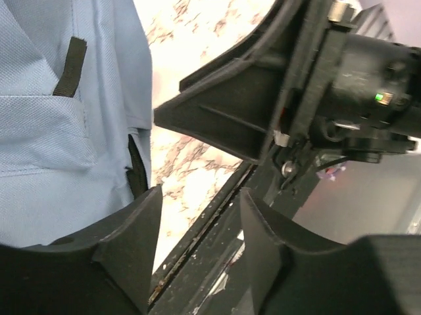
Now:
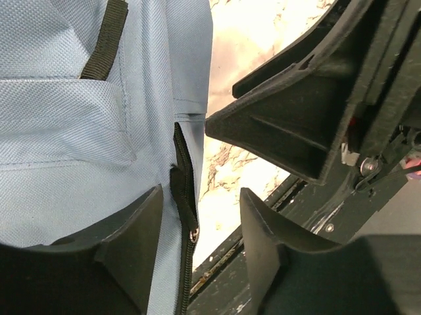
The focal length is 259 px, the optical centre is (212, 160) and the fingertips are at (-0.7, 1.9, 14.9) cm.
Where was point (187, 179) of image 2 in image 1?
[142, 181]
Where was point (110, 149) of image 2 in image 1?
[76, 153]
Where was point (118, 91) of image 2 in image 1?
[81, 107]
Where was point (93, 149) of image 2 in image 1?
[59, 155]
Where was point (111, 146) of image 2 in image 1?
[77, 151]
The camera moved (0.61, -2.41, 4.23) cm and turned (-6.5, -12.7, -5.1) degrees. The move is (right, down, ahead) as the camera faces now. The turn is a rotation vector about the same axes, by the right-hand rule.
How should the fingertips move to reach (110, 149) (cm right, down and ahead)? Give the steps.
Same point in image 1: (76, 153)
Lens distortion: small
Without the rotation = (76, 153) rotated by (6.5, 12.7, 5.1) degrees = (144, 116)
Parallax in x = 144 − 110 = 34 px
Pixels from centre = 144 − 212 = -68 px
Depth = (focal length × move right − pixels from centre × move ahead) ÷ parallax = (259 × 0.61 − (-68) × 4.23) ÷ 34 = (157.99 − (-287.64)) ÷ 34 = 445.63 ÷ 34 = 13.1 cm
Right of the camera = (x − centre x) × depth ÷ focal length = (110 − 212) × 13.1 ÷ 259 = -5.2 cm
Down from the camera = (y − centre y) × depth ÷ focal length = (149 − 160) × 13.1 ÷ 259 = -0.6 cm
Offset = (right, down, depth) − fingertips = (-5.2, -0.6, 13.1) − (-0.7, 1.9, 14.9) = (-4.5, -2.5, -1.8) cm
Between the fingers? no
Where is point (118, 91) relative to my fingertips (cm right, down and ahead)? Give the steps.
Same point in image 1: (81, 107)
Lens distortion: small
Without the rotation = (81, 107) rotated by (6.5, 12.7, 5.1) degrees = (150, 72)
Parallax in x = 150 − 118 = 32 px
Pixels from centre = 150 − 212 = -62 px
Depth = (focal length × move right − pixels from centre × move ahead) ÷ parallax = (259 × 0.61 − (-62) × 4.23) ÷ 32 = (157.99 − (-262.26)) ÷ 32 = 420.25 ÷ 32 = 13.1 cm
Right of the camera = (x − centre x) × depth ÷ focal length = (118 − 212) × 13.1 ÷ 259 = -4.8 cm
Down from the camera = (y − centre y) × depth ÷ focal length = (91 − 160) × 13.1 ÷ 259 = -3.5 cm
Offset = (right, down, depth) − fingertips = (-4.8, -3.5, 13.1) − (-0.7, 1.9, 14.9) = (-4.1, -5.4, -1.8) cm
Between the fingers? no
